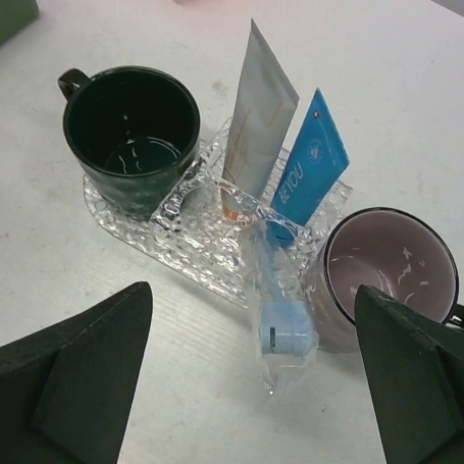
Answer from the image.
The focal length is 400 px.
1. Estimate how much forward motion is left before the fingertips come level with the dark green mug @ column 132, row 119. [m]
0.202 meters
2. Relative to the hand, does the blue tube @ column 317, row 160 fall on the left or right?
Right
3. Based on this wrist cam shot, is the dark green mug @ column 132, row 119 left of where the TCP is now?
Yes
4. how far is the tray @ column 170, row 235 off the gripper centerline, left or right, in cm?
5.4 centimeters left
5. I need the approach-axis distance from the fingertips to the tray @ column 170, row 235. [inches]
3.4 inches
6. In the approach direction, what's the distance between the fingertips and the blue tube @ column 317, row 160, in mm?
93 millimeters
